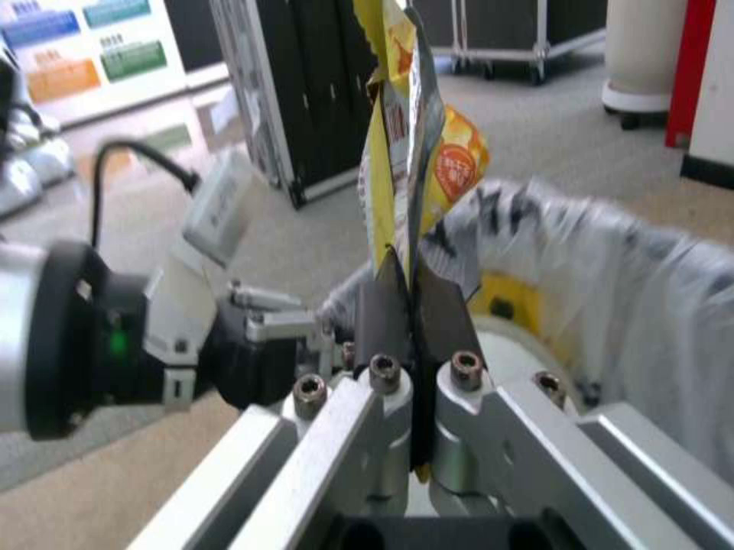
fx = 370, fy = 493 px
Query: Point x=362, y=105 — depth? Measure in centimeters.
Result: 141 centimeters.
